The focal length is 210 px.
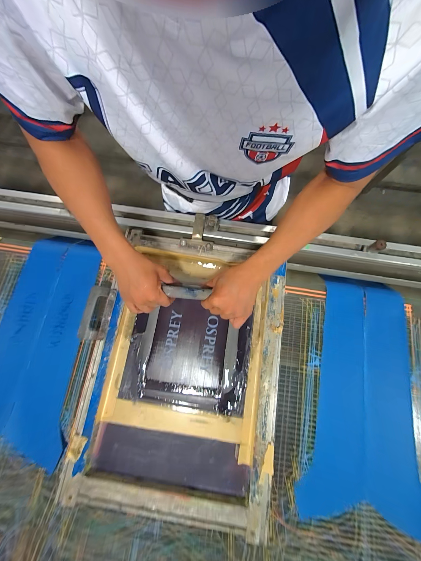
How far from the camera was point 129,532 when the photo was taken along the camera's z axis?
15.16 inches

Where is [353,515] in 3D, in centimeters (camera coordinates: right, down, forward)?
(26.6, 43.6, 38.3)

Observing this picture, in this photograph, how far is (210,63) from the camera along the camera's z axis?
0.160 metres

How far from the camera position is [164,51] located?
0.154 m

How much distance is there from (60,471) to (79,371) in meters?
0.179

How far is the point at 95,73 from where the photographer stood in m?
0.185

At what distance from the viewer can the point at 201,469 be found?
0.404m

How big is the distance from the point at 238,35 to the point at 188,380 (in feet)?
1.612

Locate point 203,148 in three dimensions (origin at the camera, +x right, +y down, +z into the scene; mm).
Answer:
(-9, -164, 257)

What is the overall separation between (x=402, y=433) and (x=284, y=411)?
227 mm

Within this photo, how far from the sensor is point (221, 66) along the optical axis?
0.160 m

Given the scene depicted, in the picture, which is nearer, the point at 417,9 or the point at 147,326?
the point at 417,9

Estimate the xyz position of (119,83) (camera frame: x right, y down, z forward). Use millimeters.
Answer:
(-81, -176, 185)

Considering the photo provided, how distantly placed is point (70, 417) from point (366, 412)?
0.617 metres

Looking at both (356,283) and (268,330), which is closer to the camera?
(268,330)

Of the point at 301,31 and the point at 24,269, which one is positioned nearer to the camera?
the point at 301,31

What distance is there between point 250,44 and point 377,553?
0.743 metres

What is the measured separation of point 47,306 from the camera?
18.96 inches

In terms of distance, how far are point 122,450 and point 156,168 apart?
0.533 metres

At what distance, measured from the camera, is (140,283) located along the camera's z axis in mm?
345

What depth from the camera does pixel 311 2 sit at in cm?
12.8
